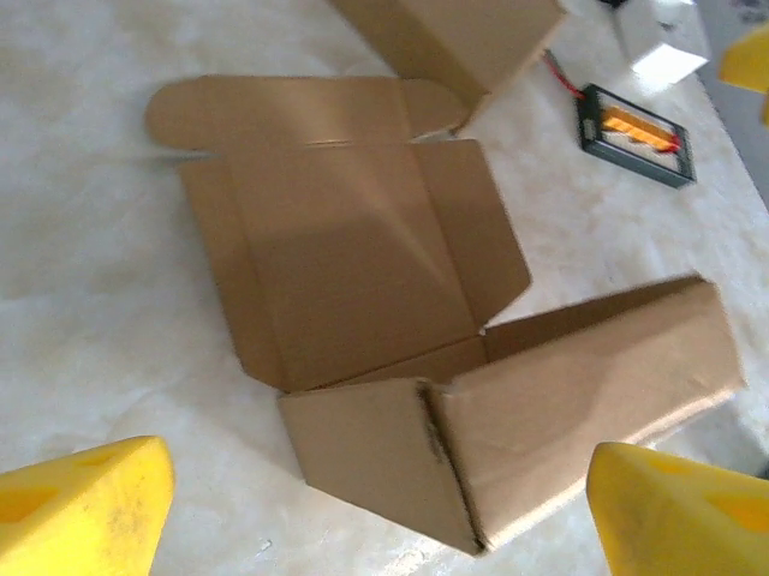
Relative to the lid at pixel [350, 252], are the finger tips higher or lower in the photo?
Lower
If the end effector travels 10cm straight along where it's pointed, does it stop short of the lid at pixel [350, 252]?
Yes
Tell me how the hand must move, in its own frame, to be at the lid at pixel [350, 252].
0.020m left, 0.041m down and 0.220m forward
